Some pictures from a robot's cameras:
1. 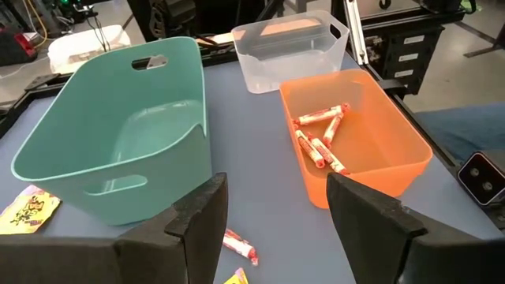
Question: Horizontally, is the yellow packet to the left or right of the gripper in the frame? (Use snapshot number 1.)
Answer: left

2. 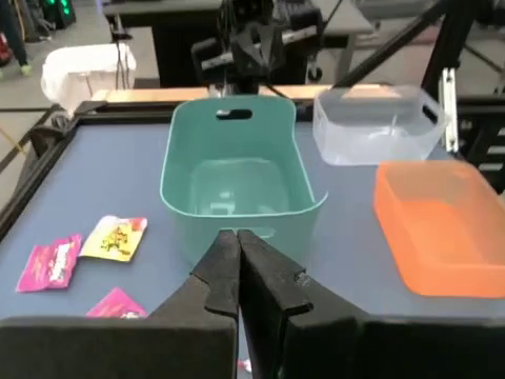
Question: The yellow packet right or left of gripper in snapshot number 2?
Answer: left

